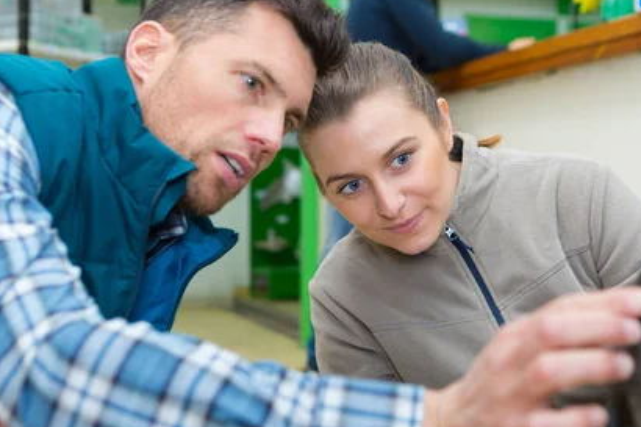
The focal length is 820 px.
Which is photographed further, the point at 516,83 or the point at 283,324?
the point at 283,324

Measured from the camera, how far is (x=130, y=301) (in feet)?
3.16

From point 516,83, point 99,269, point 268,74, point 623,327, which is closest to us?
point 623,327

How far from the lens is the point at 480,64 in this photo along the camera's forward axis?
2973 mm

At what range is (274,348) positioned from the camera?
4.45 meters

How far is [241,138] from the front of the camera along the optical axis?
3.55 feet

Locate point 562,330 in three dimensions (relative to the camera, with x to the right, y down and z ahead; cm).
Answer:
(15, 7, 51)

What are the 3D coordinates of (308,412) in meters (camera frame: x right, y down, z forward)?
(-0.01, 0.14, 0.58)

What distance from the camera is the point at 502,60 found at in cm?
286

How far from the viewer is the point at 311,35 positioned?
1172 mm

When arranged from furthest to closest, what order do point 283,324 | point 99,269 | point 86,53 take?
point 283,324 → point 86,53 → point 99,269

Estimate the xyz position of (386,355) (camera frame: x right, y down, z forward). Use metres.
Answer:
(0.11, 0.23, 1.34)

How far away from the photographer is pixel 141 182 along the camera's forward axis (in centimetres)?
94

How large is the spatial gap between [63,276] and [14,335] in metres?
0.07

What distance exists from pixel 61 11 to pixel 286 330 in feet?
7.40

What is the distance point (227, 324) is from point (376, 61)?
14.9 ft

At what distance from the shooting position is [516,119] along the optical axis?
2.91 metres

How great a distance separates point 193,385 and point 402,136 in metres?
0.73

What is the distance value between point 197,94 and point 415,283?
1.56ft

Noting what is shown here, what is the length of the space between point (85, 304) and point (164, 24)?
0.64m

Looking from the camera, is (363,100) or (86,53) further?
(86,53)

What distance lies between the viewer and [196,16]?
44.9 inches

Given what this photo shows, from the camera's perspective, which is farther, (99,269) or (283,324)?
(283,324)
